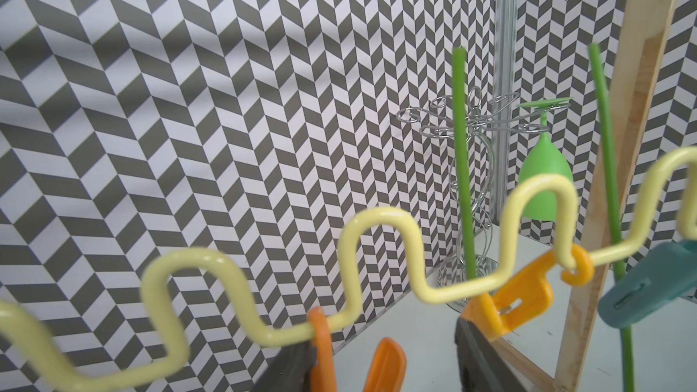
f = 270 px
the orange clothespin at (x=323, y=372) offset from gripper (L/R) = left by 0.015 metres
